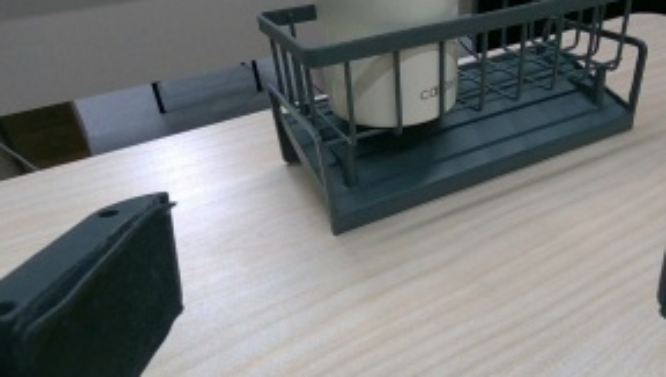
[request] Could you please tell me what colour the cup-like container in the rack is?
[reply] The container is white or off-white.
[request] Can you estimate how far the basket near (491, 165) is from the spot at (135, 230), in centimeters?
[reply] 25.9 cm
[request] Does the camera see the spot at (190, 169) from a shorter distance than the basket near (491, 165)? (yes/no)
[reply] No
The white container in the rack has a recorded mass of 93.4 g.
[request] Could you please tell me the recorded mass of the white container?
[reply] The recorded mass of the white container is 93.4 g.
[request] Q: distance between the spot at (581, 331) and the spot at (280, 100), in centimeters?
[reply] 20.1 cm
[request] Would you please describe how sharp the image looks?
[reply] The image looks somewhat soft and grainy, with little fine detail.
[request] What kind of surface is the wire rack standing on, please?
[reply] It is standing on a light tabletop with a wood-grain pattern.
